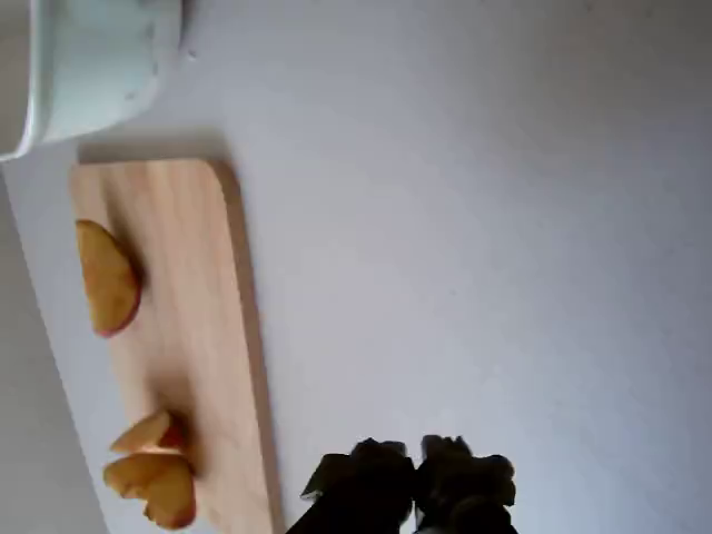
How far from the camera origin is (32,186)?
10.90 inches

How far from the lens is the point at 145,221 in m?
0.199

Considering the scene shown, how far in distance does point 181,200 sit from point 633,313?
0.558ft

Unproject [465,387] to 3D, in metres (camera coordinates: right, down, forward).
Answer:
(0.048, 0.033, 0.132)

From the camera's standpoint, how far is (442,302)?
127mm

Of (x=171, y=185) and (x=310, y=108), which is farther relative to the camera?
(x=171, y=185)

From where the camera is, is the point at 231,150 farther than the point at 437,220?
Yes

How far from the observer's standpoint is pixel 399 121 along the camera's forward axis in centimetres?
11.5

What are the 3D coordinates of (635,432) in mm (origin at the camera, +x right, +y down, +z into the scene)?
(86, 39, 107)

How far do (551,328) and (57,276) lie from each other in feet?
1.107

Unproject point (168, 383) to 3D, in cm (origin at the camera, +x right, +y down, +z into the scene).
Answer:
(-9.7, 5.7, 24.0)

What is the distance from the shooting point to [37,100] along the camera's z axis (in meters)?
0.098

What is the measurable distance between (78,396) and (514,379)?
15.41 inches

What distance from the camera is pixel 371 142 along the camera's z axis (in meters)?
0.123

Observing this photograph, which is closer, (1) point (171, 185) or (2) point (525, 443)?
(2) point (525, 443)

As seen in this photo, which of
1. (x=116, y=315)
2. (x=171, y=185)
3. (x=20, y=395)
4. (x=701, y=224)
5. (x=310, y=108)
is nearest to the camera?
(x=701, y=224)

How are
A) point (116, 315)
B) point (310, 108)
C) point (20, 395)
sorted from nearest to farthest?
point (310, 108)
point (116, 315)
point (20, 395)

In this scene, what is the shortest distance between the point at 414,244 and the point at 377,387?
6.2cm

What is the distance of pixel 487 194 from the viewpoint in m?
0.108

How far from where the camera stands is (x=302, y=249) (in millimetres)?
153

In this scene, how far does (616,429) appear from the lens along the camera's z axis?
109 millimetres

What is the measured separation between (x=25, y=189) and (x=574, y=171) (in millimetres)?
346

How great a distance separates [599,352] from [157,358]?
0.733ft
